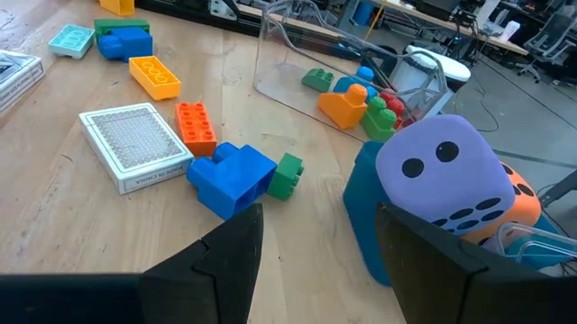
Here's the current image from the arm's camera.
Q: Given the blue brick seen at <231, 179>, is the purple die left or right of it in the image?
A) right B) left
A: A
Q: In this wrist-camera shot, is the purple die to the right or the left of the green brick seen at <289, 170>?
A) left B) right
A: B
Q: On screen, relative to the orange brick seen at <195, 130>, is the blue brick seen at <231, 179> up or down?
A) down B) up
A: A
